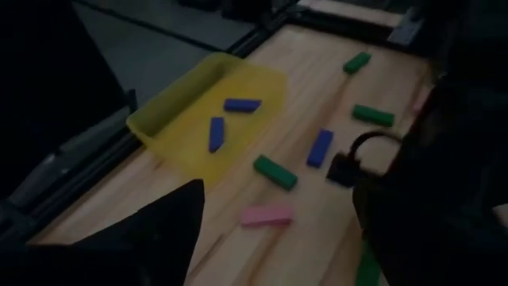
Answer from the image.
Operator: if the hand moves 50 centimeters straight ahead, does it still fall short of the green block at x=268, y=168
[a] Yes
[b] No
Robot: b
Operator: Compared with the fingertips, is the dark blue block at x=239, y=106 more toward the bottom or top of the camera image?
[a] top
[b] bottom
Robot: a
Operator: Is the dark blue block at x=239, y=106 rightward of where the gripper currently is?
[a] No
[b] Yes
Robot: a
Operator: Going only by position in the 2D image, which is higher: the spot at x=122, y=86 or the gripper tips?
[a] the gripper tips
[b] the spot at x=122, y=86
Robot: b
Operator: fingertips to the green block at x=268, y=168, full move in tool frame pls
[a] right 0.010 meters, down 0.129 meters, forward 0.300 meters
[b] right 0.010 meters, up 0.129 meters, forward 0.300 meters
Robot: a
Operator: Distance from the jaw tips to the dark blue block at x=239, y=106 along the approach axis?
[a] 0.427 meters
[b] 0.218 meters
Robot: a
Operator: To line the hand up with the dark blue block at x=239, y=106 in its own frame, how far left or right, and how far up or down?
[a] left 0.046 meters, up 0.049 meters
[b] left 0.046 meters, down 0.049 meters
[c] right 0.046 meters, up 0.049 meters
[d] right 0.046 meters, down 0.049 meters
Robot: b
